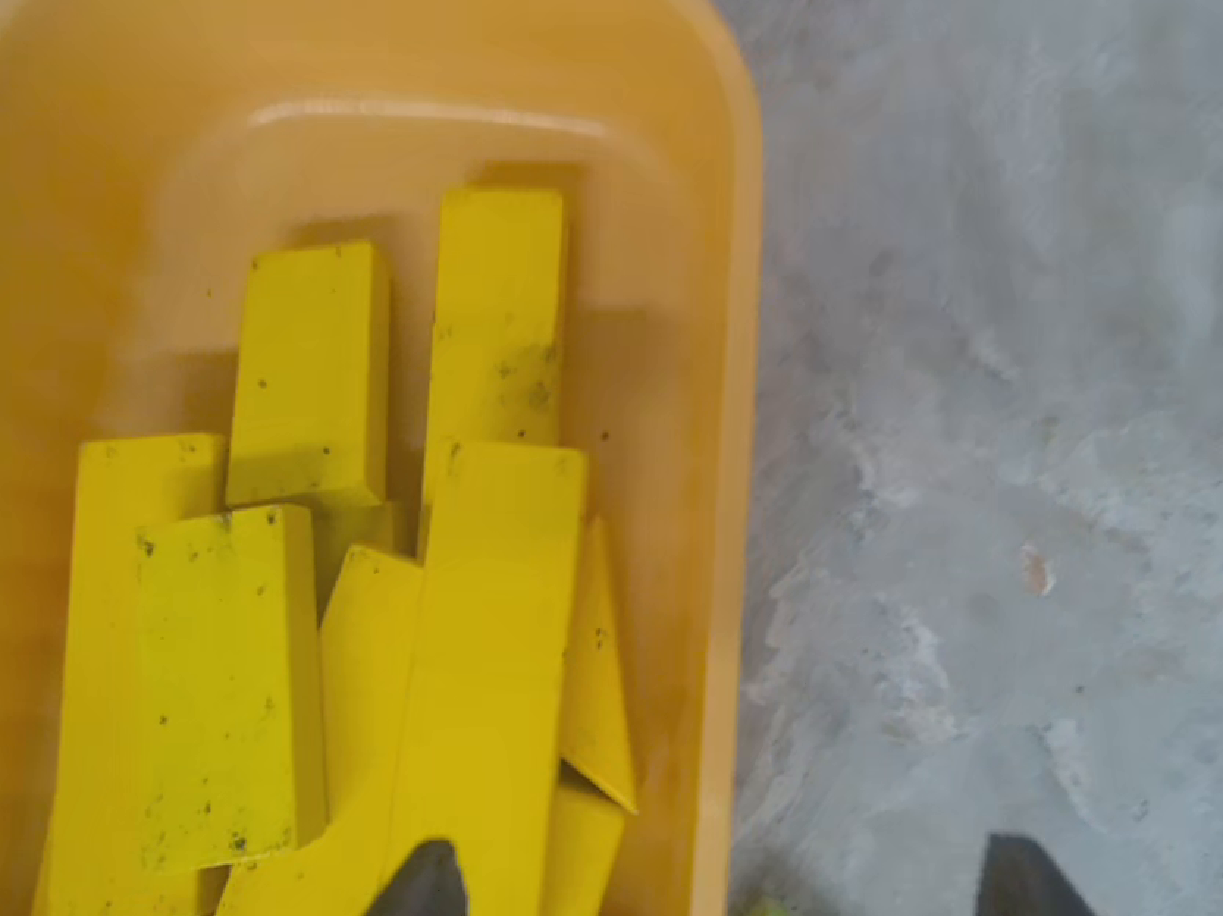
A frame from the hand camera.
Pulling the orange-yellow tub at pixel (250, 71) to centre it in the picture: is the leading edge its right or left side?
right
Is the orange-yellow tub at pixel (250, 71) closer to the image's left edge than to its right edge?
yes
